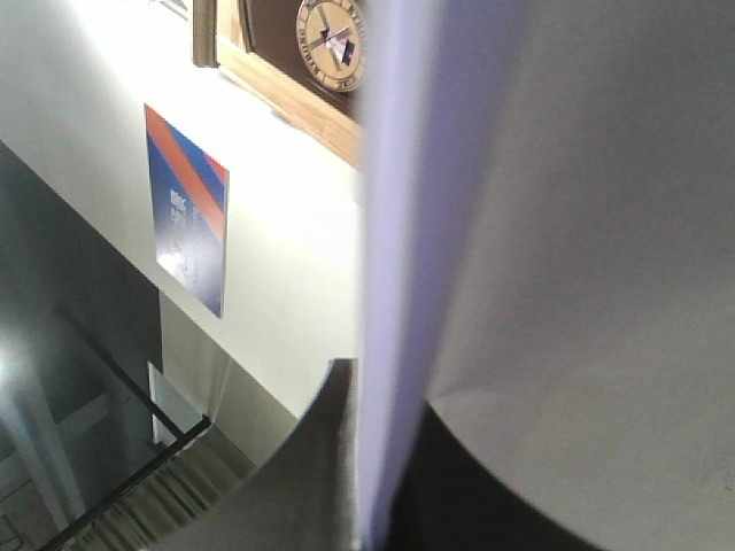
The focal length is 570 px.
Prompt: Check which of the point at x=255, y=327 and the point at x=547, y=82 is farther from the camera.
Response: the point at x=255, y=327

Prompt: Which is the more faraway one, the point at x=636, y=181 or the point at x=82, y=68?
Response: the point at x=82, y=68

Prompt: checking depth order, the point at x=319, y=359 or the point at x=708, y=268 nearer the camera?
Response: the point at x=708, y=268

Prompt: What is the depth value of the point at x=311, y=199?
Response: about 1.143 meters

Prompt: Roughly how far is the point at x=636, y=181 from the point at x=547, y=82 in the actual scene?
Response: about 0.083 meters

